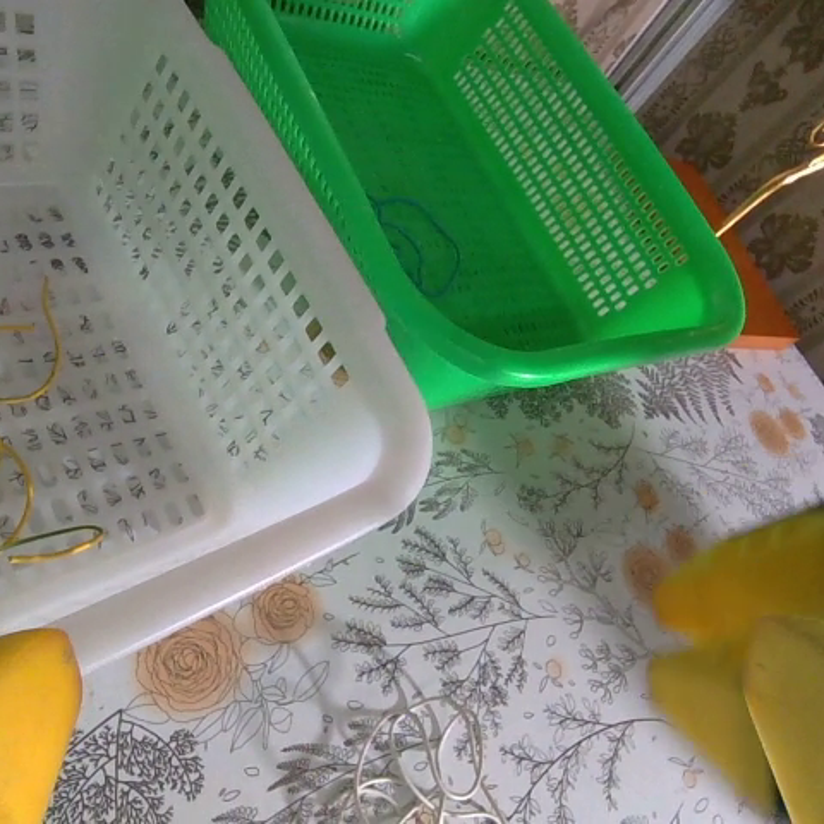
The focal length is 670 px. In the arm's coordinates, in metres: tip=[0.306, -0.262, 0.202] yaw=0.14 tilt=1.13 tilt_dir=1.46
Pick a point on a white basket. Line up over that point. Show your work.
White basket: pixel (232, 419)
Where the gripper would land: (162, 792)
Error right in the image ≈ -0.003 m
Error up in the image ≈ 0.133 m
Image right, in the arm's axes = (cos(yaw), sin(yaw)) = (cos(0.14), sin(0.14)) = (0.990, 0.140)
Image up, in the arm's axes = (-sin(yaw), cos(yaw)) = (-0.140, 0.990)
Move = error right × image right + error up × image up = -0.003 × (0.990, 0.140) + 0.133 × (-0.140, 0.990) = (-0.022, 0.131) m
New position = tip + move = (0.306, -0.262) + (-0.022, 0.131) = (0.284, -0.131) m
Length of the move = √((-0.022)² + 0.131²) = 0.133 m
Already lined up (within 0.02 m)? 0.133 ≥ 0.02, so no
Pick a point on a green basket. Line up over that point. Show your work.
Green basket: pixel (531, 248)
Where the gripper would land: (162, 792)
Error right in the image ≈ 0.191 m
Error up in the image ≈ 0.350 m
Image right, in the arm's axes = (cos(yaw), sin(yaw)) = (cos(0.14), sin(0.14)) = (0.990, 0.140)
Image up, in the arm's axes = (-sin(yaw), cos(yaw)) = (-0.140, 0.990)
Move = error right × image right + error up × image up = 0.191 × (0.990, 0.140) + 0.350 × (-0.140, 0.990) = (0.140, 0.373) m
New position = tip + move = (0.306, -0.262) + (0.140, 0.373) = (0.446, 0.111) m
Length of the move = √(0.140² + 0.373²) = 0.398 m
Already lined up (within 0.02 m)? 0.398 ≥ 0.02, so no
